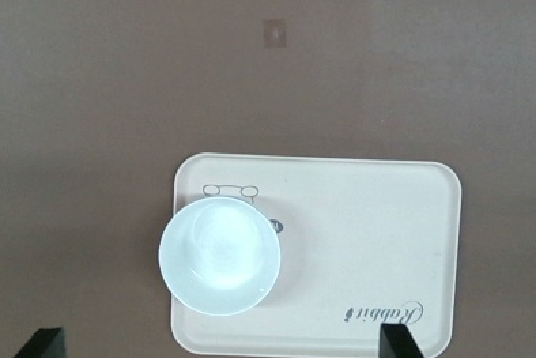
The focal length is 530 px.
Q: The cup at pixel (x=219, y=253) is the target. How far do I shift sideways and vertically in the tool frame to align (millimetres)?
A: left by 31, then down by 95
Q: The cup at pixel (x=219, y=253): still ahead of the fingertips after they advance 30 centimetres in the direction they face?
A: Yes.
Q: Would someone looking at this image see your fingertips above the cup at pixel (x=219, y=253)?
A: No.
